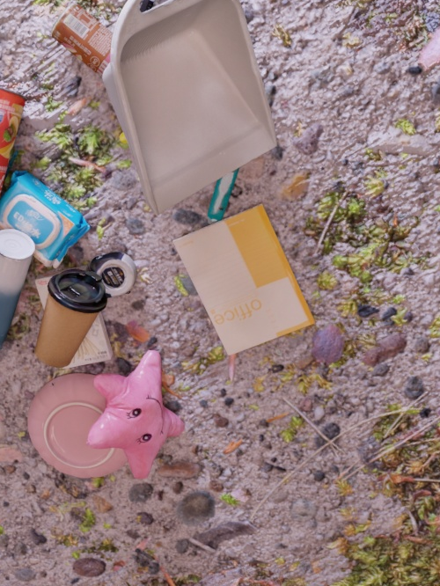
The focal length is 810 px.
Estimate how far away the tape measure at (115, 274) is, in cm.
124.0
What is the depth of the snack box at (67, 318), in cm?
127.7
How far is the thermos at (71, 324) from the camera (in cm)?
122.0
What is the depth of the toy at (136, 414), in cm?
126.0
